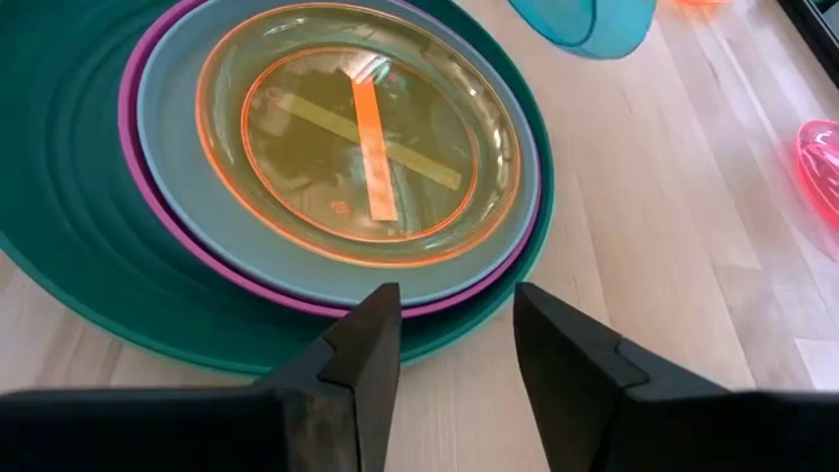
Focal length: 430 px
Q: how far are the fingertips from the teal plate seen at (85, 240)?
14.2 cm
